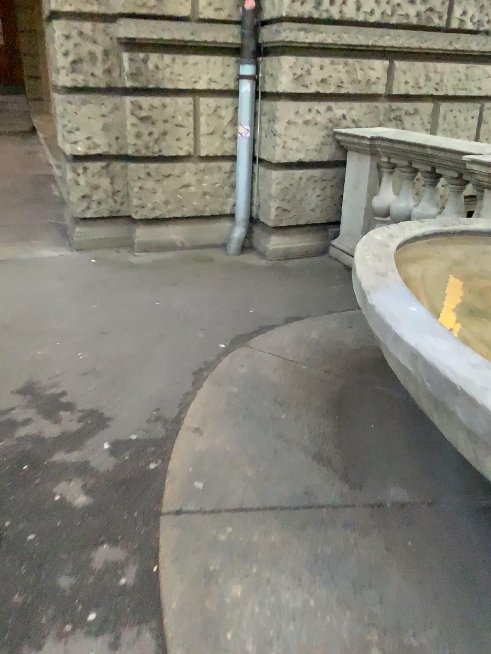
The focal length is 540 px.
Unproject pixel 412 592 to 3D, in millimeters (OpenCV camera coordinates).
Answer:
(507, 828, 1645)

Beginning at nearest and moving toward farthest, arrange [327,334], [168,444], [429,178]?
[168,444]
[327,334]
[429,178]

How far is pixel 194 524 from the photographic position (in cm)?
188

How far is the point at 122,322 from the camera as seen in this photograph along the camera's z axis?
339 cm

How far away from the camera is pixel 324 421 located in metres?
2.45

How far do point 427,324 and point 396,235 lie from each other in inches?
43.2

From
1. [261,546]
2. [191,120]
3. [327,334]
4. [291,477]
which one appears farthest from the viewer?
[191,120]

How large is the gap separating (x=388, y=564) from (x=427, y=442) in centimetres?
72

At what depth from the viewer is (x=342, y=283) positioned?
4180mm

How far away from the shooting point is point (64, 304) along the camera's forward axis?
3645mm

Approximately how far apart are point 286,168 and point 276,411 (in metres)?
2.53

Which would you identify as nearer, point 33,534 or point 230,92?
point 33,534

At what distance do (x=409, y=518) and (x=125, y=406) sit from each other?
1.33 m

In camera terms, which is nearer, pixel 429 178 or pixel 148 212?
pixel 429 178

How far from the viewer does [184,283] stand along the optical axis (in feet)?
13.3

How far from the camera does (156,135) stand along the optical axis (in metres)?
4.45

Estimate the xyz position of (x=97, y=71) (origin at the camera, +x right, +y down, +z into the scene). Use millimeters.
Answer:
(-1139, -1922, 4195)

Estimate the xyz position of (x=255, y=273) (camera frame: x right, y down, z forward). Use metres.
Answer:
(0.09, -0.37, 4.28)

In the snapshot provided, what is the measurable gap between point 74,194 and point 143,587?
3672 mm

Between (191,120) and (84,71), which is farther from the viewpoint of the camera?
(191,120)

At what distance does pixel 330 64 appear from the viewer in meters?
4.24

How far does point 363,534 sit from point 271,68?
3.56 meters

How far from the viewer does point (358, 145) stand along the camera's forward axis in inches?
165
